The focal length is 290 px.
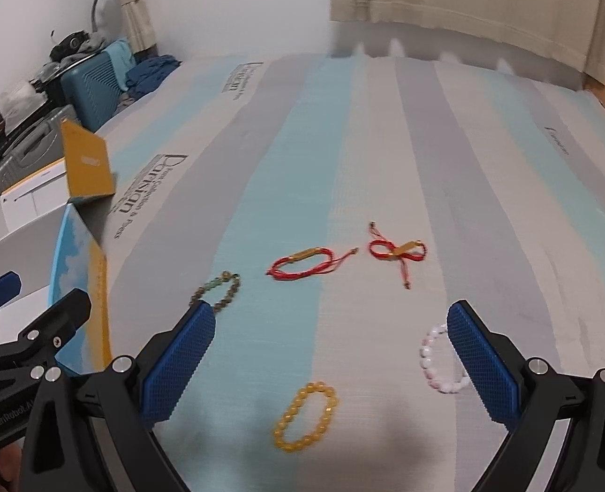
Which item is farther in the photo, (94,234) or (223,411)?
(94,234)

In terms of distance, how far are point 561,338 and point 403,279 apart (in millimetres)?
235

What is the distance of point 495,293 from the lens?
0.993ft

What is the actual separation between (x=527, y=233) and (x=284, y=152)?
0.474 metres

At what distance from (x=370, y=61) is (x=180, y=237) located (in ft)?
2.994

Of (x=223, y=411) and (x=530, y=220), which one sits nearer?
(x=223, y=411)

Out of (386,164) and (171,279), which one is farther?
(386,164)

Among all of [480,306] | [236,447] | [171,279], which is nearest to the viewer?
[236,447]

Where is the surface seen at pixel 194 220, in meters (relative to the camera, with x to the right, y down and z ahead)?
(-0.174, -0.038, 0.441)

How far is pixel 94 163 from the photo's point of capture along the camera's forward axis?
41.8 cm

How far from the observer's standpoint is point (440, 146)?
544 millimetres

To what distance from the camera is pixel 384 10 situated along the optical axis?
2.303ft

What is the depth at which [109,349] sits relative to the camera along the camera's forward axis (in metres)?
0.292

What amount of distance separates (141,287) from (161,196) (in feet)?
0.680

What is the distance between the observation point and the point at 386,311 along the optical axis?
310mm

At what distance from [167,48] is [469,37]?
133.8 cm

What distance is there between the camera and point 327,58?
3.016 feet

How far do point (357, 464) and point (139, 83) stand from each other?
135.1 cm

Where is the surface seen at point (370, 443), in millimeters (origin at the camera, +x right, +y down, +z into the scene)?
(57, 189, 222)

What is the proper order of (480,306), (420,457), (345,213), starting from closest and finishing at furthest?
(420,457) → (480,306) → (345,213)

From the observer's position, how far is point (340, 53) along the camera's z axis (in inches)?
37.69

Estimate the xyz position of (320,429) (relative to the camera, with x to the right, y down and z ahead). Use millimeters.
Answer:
(12, 175, 234)

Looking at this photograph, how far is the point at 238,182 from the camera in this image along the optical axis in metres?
0.501
